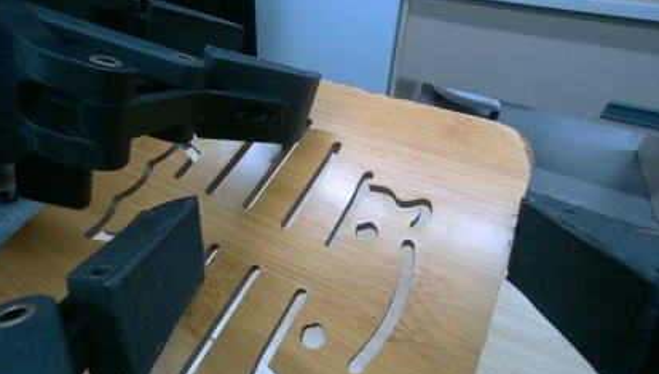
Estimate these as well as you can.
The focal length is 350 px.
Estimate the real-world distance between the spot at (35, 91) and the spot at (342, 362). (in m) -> 0.082 meters
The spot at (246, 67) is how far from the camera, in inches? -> 3.6 inches
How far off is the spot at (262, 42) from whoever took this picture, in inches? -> 69.2 inches
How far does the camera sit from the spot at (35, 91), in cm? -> 6.3 centimeters
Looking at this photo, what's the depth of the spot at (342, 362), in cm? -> 7.8 centimeters
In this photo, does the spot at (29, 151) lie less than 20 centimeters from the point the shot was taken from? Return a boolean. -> true
